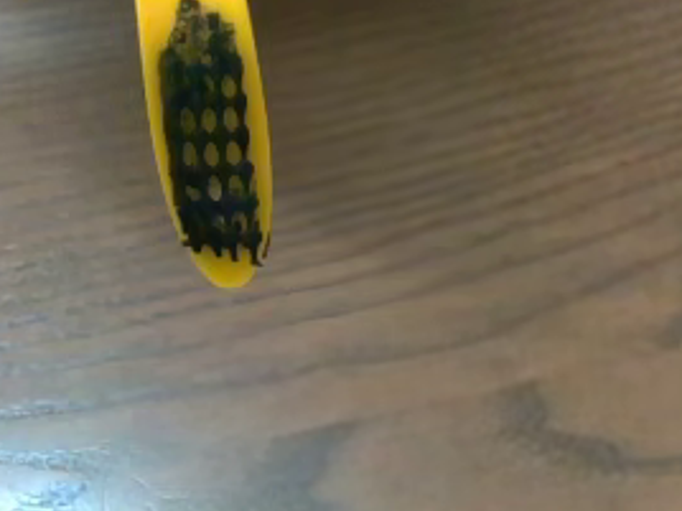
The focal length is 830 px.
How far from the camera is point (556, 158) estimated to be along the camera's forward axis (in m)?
0.255

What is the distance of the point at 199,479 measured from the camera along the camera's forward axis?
0.232 m

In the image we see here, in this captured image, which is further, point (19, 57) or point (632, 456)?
point (632, 456)

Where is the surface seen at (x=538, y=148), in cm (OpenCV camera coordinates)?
(5.9, -3.2, 25.4)

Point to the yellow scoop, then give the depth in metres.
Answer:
(192,95), 0.156 metres

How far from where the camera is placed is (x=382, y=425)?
0.243 metres

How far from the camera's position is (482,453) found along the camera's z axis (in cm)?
24.9

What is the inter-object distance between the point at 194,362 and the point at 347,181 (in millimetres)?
68

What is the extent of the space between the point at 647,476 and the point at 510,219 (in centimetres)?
9.2

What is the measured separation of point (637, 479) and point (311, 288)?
0.119m

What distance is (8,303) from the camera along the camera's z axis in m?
0.224

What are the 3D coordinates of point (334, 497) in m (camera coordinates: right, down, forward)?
(-0.002, 0.071, 0.240)

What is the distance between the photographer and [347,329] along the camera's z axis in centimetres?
24.2

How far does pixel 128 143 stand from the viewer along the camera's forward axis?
232mm

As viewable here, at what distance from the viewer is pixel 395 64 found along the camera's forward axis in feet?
0.811

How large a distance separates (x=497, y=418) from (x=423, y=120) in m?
0.092
